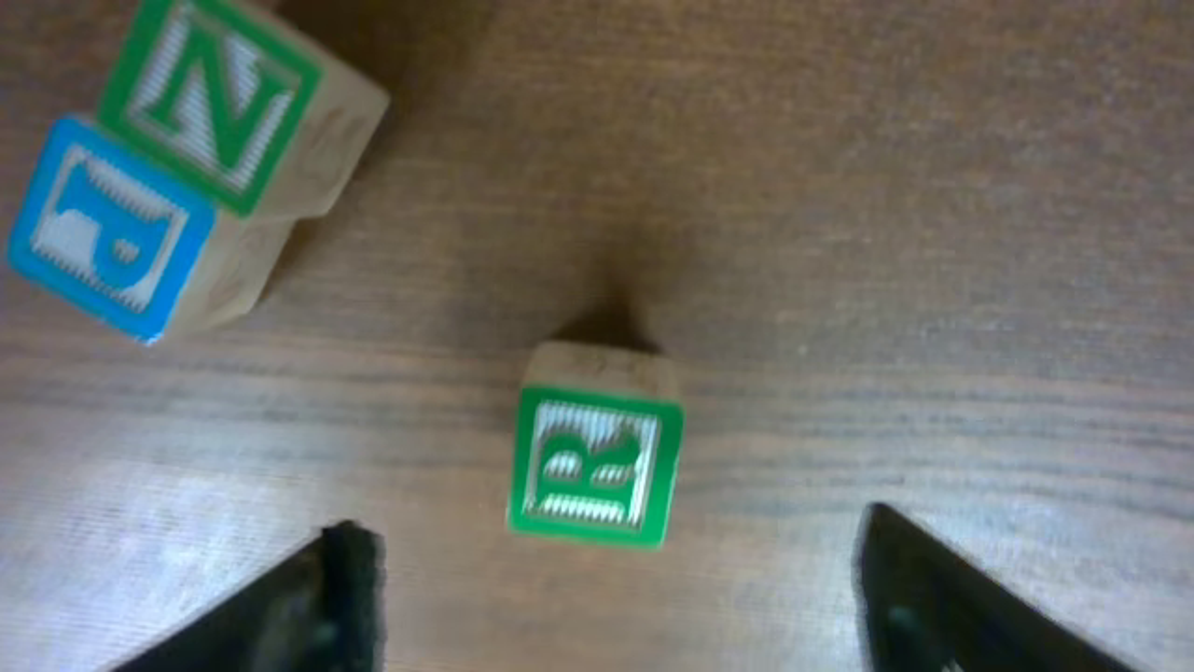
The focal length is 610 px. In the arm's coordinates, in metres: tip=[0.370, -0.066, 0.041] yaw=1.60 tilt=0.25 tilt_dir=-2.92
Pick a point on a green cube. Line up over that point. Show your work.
Green cube: pixel (599, 420)
Where the gripper would land: (597, 497)
Offset right in the image ≈ 0.000 m
Offset up in the image ≈ 0.015 m
Image right, in the arm's axes = (cos(yaw), sin(yaw)) = (cos(1.60), sin(1.60)) = (-0.029, 1.000)
Image up, in the arm's axes = (-sin(yaw), cos(yaw)) = (-1.000, -0.029)
Move = offset right × image right + offset up × image up = 0.000 × (-0.029, 1.000) + 0.015 × (-1.000, -0.029) = (-0.015, 0.000) m
Goal = tip + move = (0.370, -0.066) + (-0.015, 0.000) = (0.355, -0.066) m
Distance to move = √((-0.015)² + 0.000²) = 0.015 m
Lined up before the move (within 0.02 m)? 0.015 < 0.02, so yes
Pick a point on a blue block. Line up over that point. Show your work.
Blue block: pixel (114, 223)
Where the gripper would land: (597, 497)
Offset right in the image ≈ -0.085 m
Offset up in the image ≈ 0.049 m
Image right, in the arm's axes = (cos(yaw), sin(yaw)) = (cos(1.60), sin(1.60)) = (-0.029, 1.000)
Image up, in the arm's axes = (-sin(yaw), cos(yaw)) = (-1.000, -0.029)
Move = offset right × image right + offset up × image up = -0.085 × (-0.029, 1.000) + 0.049 × (-1.000, -0.029) = (-0.047, -0.086) m
Goal = tip + move = (0.370, -0.066) + (-0.047, -0.086) = (0.323, -0.152) m
Distance to move = √((-0.047)² + (-0.086)²) = 0.098 m
Lined up before the move (within 0.02 m)? 0.098 ≥ 0.02, so no
